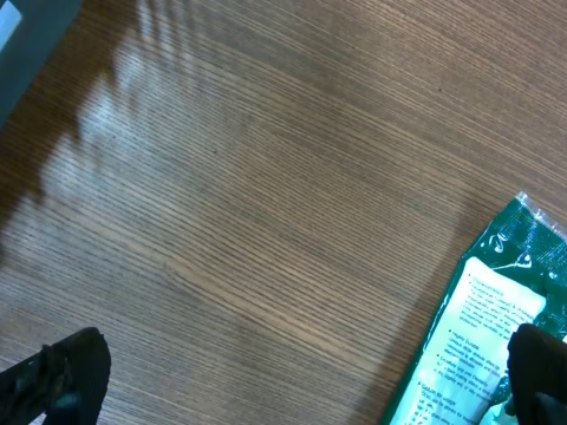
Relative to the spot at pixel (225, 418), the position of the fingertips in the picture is higher.
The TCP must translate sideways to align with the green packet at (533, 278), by 5 inches to the right.
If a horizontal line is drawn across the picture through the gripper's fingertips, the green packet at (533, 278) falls above it.
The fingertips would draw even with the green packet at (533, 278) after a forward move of 5 inches.
